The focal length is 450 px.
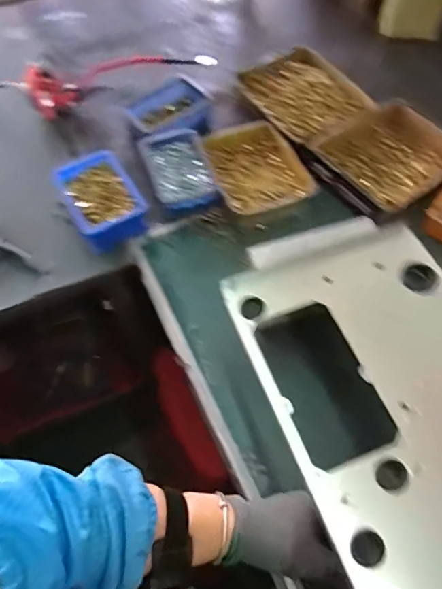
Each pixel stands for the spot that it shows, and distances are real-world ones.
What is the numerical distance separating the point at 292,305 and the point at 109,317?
731 mm

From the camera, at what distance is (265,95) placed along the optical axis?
0.798m

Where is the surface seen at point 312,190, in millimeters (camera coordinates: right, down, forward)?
(140, -159, 693)

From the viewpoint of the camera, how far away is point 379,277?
20.55 inches

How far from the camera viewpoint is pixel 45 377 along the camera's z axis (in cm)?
108.0

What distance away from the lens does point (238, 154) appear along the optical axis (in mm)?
768

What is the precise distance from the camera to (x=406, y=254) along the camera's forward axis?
1.739ft

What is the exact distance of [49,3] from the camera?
42.37 inches

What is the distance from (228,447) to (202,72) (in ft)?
2.652

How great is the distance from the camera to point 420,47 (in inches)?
36.47

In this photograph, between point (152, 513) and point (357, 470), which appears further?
point (357, 470)

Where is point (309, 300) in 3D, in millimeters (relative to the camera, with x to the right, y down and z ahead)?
(100, 6, 507)

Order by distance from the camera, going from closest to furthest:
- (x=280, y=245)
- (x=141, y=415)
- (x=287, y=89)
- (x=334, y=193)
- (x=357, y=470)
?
(x=357, y=470), (x=280, y=245), (x=334, y=193), (x=287, y=89), (x=141, y=415)

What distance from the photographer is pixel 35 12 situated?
105.9cm

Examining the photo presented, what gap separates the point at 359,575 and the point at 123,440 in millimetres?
993

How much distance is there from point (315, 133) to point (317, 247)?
0.990ft

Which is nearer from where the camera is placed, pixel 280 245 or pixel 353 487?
pixel 353 487

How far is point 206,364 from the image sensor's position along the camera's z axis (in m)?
0.597

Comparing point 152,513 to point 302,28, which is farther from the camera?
point 302,28

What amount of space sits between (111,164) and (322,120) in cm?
36.5

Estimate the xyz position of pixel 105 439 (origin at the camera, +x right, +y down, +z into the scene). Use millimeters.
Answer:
(-314, 394, 1231)

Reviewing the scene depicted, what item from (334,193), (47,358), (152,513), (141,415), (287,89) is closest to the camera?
(152,513)

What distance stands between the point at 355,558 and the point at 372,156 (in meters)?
0.624
